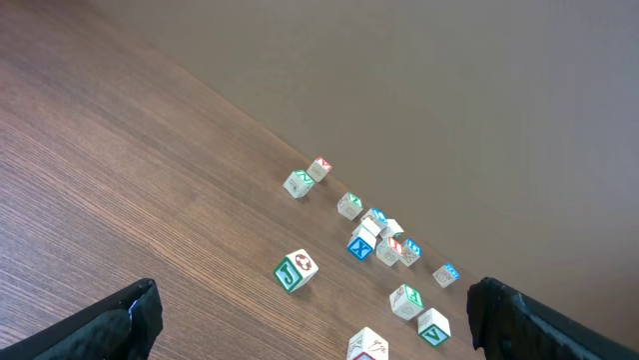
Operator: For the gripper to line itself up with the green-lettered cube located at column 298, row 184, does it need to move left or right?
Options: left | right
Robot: left
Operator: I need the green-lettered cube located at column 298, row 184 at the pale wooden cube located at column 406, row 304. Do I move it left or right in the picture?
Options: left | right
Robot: right
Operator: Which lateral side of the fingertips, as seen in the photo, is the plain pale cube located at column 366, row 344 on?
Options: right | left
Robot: right
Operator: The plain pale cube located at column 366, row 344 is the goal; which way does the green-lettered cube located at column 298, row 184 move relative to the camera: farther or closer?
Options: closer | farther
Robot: closer
